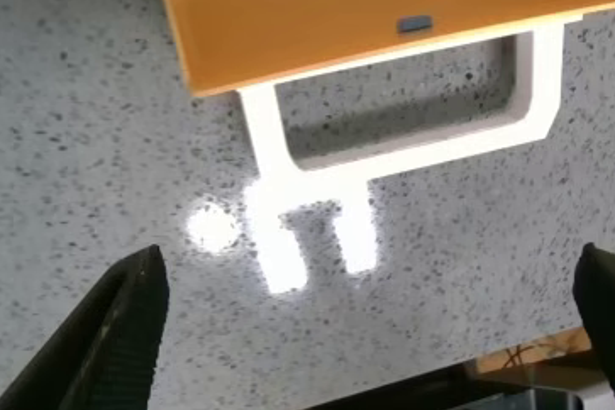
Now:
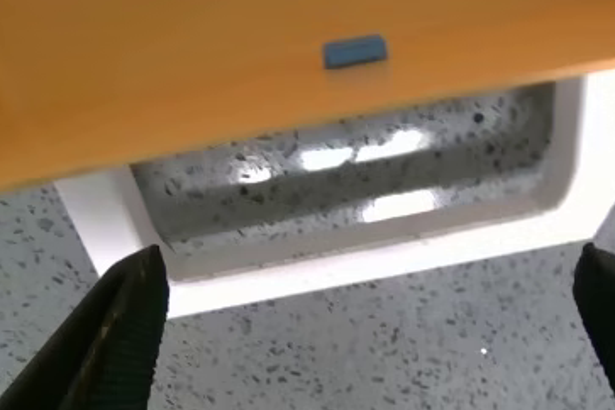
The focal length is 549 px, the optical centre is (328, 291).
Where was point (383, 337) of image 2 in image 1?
[412, 234]
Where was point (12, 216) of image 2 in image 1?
[175, 146]
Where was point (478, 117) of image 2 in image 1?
[469, 75]
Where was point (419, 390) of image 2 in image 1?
[435, 277]
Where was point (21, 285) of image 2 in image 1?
[172, 199]
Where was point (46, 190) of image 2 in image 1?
[200, 127]
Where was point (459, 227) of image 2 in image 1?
[470, 132]
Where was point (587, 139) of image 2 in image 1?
[538, 75]
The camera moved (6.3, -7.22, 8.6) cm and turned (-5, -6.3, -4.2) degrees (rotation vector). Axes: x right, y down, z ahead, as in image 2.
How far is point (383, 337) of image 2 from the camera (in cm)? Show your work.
Same point in image 1: (412, 234)
Lens distortion: small
With the camera's turn undone = (412, 234) rotated by (5, 6.3, 4.2) degrees = (483, 192)
Shift in y = 192 - 337 = -145 px
Pixels from centre = 192 - 291 = -99 px
Depth = (focal length * move down - pixels from centre * move ahead) / shift = (549 * (-7.22) - (-99) * 8.6) / (-145) = (-3963.78 - (-851.4)) / (-145) = -3112.38 / (-145) = 21.5 cm
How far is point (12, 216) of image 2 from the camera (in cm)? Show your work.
Same point in image 1: (175, 146)
Lens distortion: small
With the camera's turn undone = (175, 146) rotated by (5, 6.3, 4.2) degrees = (248, 89)
Shift in x = 248 - 12 = 236 px
Pixels from centre = 248 - 328 = -80 px
Depth = (focal length * move right - pixels from centre * move ahead) / shift = (549 * 6.3 - (-80) * 8.6) / 236 = (3458.7 - (-688)) / 236 = 4146.7 / 236 = 17.6 cm
